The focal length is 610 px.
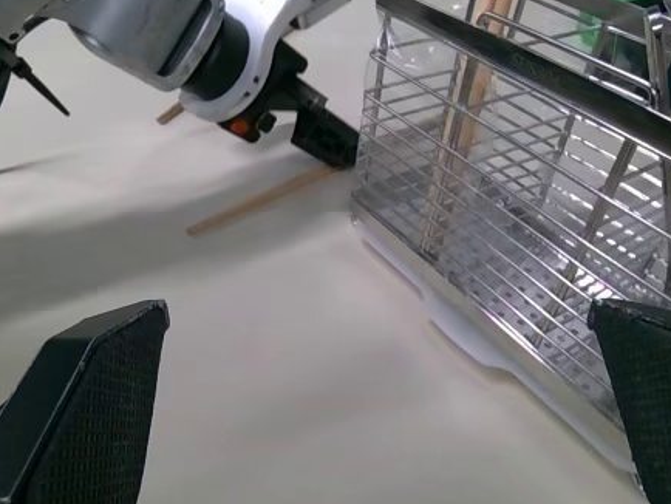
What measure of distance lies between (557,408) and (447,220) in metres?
0.096

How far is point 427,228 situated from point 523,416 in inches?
3.83

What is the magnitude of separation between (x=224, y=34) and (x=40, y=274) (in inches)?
6.34

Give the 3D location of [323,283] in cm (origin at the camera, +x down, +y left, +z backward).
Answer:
(1.8, 0.7, -34.0)

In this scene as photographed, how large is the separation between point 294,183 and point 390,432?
199 mm

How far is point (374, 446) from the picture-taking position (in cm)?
25.9

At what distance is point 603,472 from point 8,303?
0.950 feet

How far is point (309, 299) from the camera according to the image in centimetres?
32.9

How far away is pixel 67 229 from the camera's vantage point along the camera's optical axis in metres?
0.348

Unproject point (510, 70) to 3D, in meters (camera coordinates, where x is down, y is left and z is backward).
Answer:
(-0.064, -0.062, -0.225)

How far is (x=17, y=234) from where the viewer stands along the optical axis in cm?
34.1

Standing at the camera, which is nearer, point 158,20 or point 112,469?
point 112,469

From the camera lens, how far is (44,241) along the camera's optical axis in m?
0.338

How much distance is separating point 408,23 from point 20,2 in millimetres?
163

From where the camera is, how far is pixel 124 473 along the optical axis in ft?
0.249

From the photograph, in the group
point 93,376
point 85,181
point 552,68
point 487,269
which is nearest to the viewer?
point 93,376

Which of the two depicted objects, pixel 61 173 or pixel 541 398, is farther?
pixel 61 173

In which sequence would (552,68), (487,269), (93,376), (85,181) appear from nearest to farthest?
1. (93,376)
2. (552,68)
3. (487,269)
4. (85,181)

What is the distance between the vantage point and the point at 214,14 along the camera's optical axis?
30.8 cm

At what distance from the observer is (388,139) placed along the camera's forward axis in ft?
1.015

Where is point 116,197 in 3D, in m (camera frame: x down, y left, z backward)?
(-0.034, 0.137, -0.378)

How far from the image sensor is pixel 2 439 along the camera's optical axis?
2.31 inches

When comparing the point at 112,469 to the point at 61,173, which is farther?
the point at 61,173
